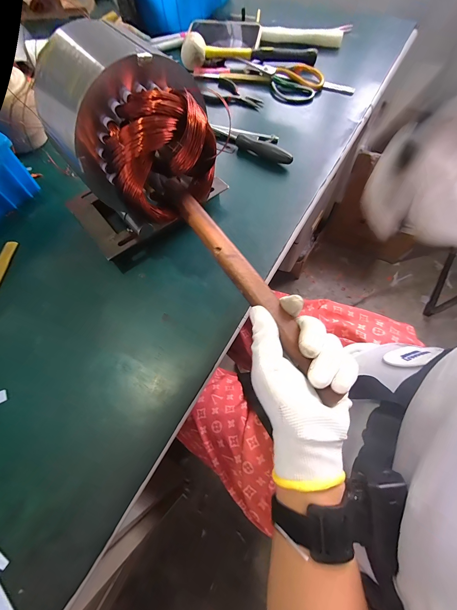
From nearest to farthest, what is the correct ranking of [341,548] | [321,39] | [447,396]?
[341,548], [447,396], [321,39]

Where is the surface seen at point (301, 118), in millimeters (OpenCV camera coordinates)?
(139, -354, 487)

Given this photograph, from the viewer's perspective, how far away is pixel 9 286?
34.5cm

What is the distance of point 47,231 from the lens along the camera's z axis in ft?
1.219

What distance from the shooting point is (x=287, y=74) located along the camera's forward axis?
20.72 inches

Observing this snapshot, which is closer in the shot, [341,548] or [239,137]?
[341,548]

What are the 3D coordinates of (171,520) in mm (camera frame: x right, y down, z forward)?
(-182, 689, 822)

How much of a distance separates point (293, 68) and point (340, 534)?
0.746 metres

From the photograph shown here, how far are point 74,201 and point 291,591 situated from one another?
18.88 inches

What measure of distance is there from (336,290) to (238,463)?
38.13 inches

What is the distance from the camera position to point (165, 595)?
813 mm

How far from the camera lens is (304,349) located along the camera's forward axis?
0.211 m

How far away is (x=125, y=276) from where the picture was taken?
34.7 cm

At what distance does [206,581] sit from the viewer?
0.787 meters

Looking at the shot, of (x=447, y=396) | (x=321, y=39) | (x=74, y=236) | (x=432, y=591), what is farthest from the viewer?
(x=321, y=39)

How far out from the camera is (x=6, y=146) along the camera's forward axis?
352mm

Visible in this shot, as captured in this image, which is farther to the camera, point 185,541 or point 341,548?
point 185,541

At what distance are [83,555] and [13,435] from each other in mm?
131

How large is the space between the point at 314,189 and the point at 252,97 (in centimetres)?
25.7

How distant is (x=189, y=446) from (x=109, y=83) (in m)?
0.535

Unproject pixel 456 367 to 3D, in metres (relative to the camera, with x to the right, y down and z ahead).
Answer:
(0.187, 0.051, 0.211)

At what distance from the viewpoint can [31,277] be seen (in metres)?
0.347

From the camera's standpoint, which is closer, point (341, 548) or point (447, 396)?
point (341, 548)
